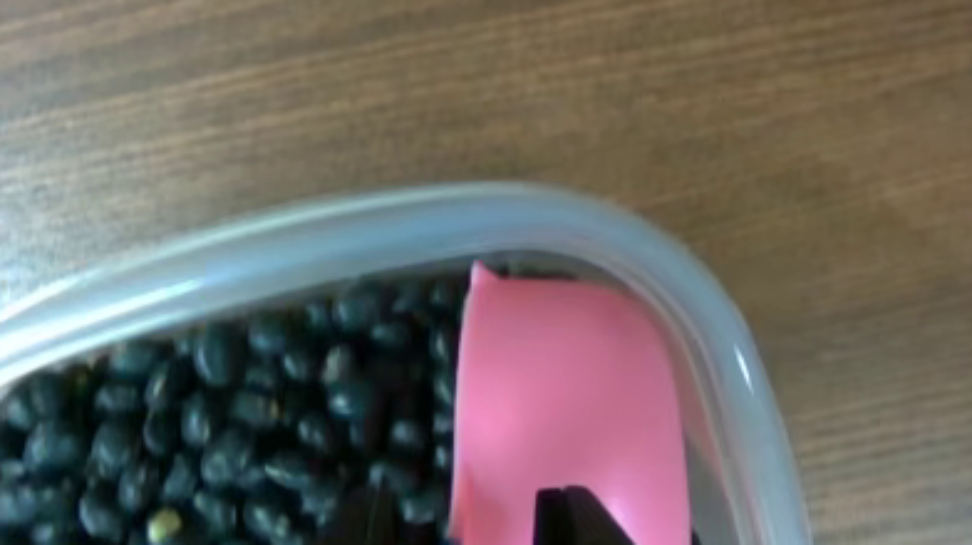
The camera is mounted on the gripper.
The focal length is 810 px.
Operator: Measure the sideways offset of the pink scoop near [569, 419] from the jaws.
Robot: 15 millimeters to the right or so.
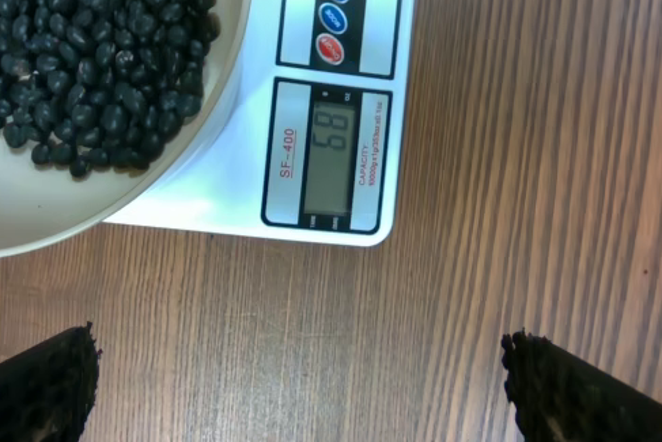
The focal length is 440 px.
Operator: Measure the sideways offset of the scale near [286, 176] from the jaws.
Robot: 12 millimeters to the left or so.
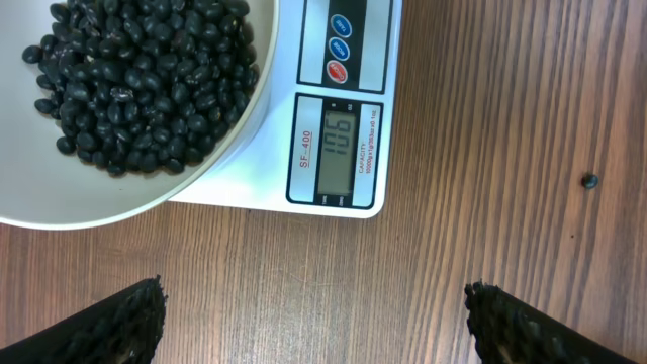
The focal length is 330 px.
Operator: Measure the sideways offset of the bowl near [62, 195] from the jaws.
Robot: 121 millimeters to the left or so.
